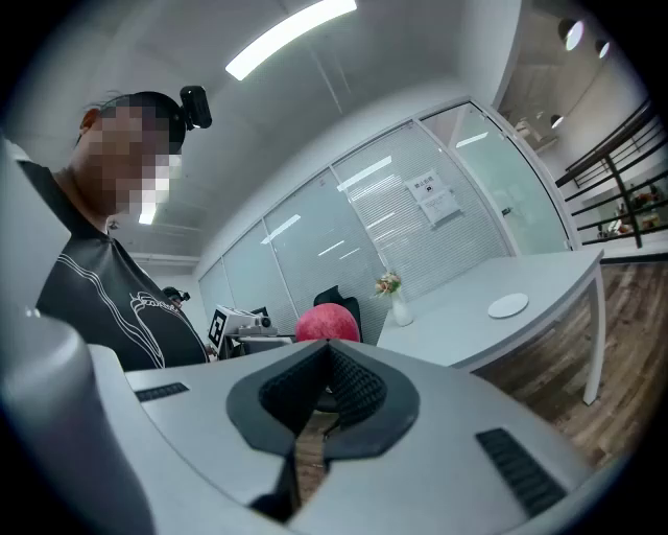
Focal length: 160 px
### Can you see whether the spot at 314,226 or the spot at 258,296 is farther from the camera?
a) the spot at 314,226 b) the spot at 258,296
b

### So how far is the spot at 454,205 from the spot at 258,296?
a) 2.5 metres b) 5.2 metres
a

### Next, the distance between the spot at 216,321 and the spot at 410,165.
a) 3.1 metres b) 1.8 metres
b

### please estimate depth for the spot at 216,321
0.2 metres

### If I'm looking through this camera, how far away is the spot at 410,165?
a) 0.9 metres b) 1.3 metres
b

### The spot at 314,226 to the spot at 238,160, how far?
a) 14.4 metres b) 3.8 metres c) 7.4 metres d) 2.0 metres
d

